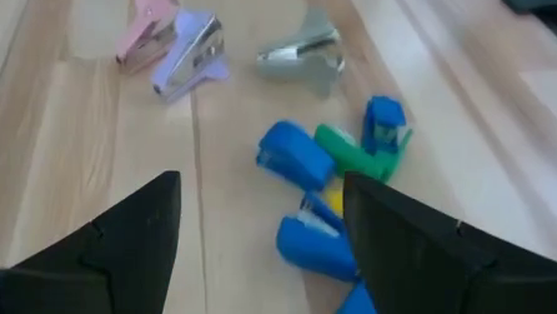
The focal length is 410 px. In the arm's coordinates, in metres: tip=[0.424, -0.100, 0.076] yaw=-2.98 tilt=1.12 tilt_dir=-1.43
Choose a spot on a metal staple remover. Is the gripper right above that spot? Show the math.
Metal staple remover: at (304, 51)
Going straight down, the gripper lands at: (247, 303)
Error right in the image ≈ 0.039 m
Error up in the image ≈ 0.141 m
Image right, in the arm's axes = (cos(yaw), sin(yaw)) = (cos(-2.98), sin(-2.98)) = (-0.987, -0.161)
Image up, in the arm's axes = (-sin(yaw), cos(yaw)) = (0.161, -0.987)
Move = error right × image right + error up × image up = 0.039 × (-0.987, -0.161) + 0.141 × (0.161, -0.987) = (-0.016, -0.145) m
New position = tip + move = (0.424, -0.100) + (-0.016, -0.145) = (0.408, -0.245) m
Length of the move = √((-0.016)² + (-0.145)²) = 0.146 m
Lined up (within 0.02 m)? 0.146 ≥ 0.02, so no
